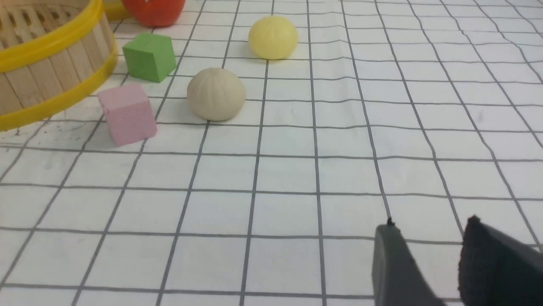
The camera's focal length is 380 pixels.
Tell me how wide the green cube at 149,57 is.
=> 48 mm.
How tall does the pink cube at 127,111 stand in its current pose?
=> 37 mm.
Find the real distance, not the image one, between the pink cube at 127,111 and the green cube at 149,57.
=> 93 mm.
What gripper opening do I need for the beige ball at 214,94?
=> 51 mm.
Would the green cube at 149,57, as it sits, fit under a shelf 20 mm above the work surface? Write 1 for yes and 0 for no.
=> 0
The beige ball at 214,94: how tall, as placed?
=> 41 mm.
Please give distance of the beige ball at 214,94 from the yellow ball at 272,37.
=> 119 mm.
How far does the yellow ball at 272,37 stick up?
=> 40 mm.
